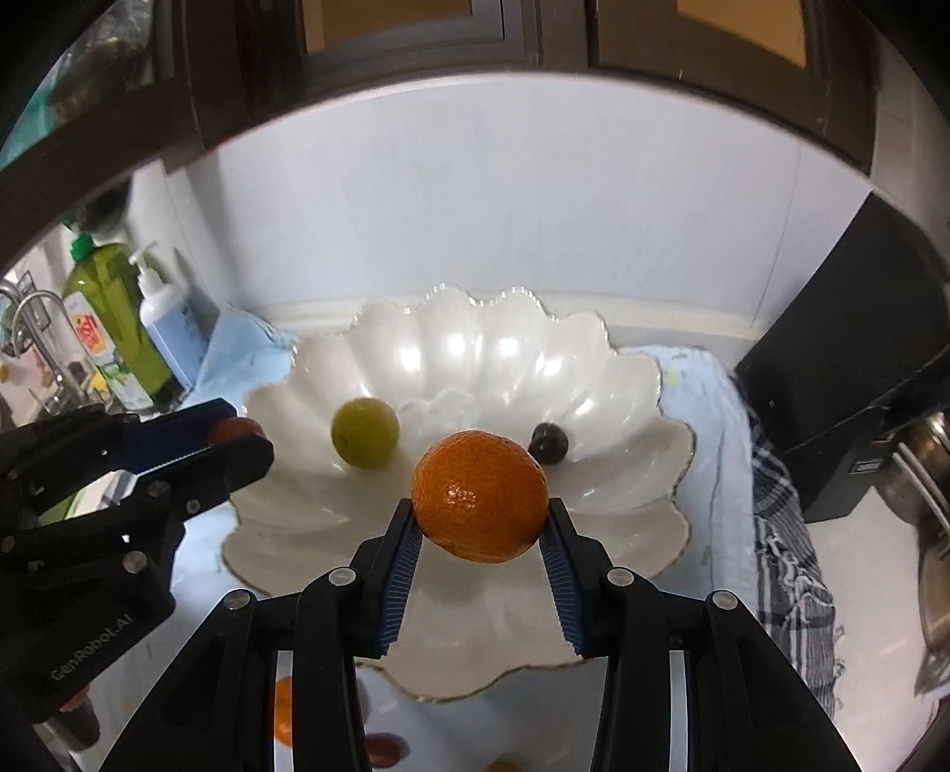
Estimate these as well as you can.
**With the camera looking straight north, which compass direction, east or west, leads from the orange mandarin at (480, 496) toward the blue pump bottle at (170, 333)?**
west

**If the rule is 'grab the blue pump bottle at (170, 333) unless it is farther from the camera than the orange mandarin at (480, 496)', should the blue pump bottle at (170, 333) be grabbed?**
no

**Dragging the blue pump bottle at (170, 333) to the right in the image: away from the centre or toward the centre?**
toward the centre

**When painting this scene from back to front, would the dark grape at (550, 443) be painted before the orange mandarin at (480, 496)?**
yes

